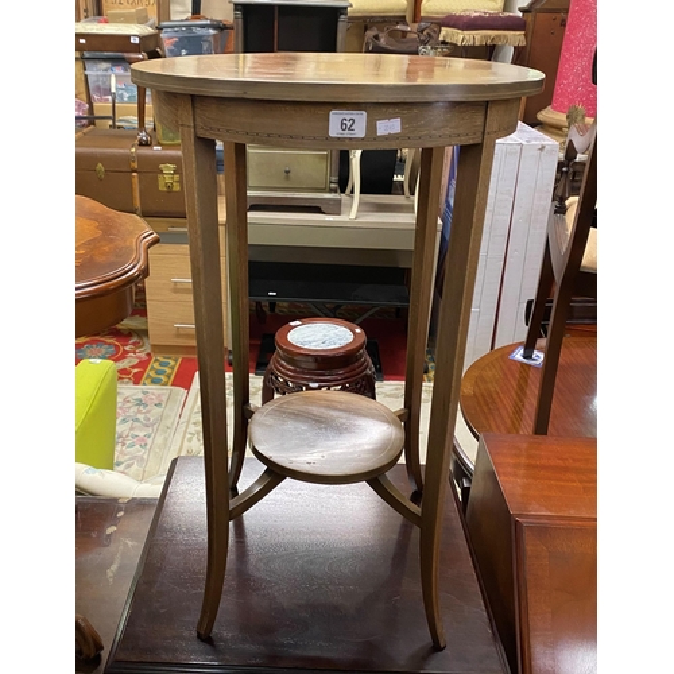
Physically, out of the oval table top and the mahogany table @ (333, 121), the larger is the mahogany table.
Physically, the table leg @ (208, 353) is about 26 inches in length.
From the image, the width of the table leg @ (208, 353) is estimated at 1 inch.
